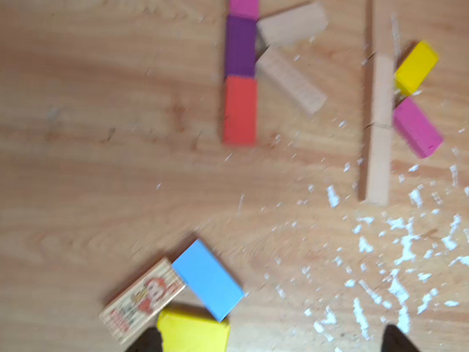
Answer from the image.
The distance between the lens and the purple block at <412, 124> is 310 millimetres.
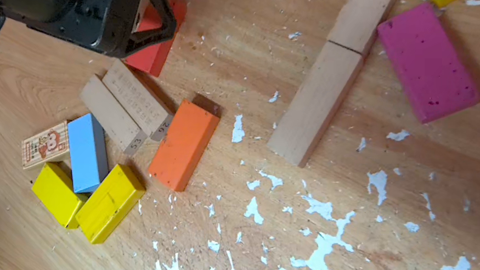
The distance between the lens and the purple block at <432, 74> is 209 millimetres.
